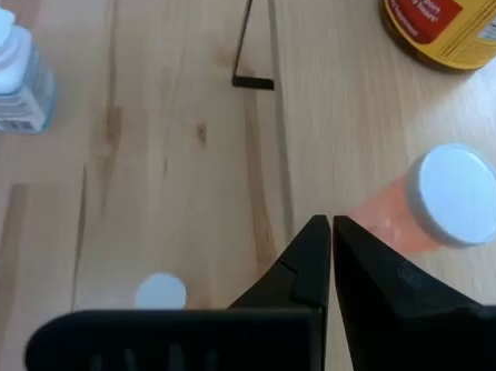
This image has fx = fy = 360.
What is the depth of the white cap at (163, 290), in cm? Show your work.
Physical span ~ 2.5 cm
Endpoints: (137, 290), (186, 291)
Span in pixels = sqrt((186 - 137)**2 + (291 - 290)**2) = 49 px
Distance from the camera = focal length * physical span / span in pixels = 360 * 2.5 / 49 = 18.4 cm
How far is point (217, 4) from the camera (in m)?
0.356
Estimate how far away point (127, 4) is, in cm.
32.6
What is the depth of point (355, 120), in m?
0.168
